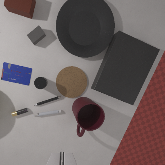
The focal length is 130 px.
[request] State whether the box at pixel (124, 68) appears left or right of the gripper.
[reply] Right
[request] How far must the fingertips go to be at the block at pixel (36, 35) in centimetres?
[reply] 34.8cm
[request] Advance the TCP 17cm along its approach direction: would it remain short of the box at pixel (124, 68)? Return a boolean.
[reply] True
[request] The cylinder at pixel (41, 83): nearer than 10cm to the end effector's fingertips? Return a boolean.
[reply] False
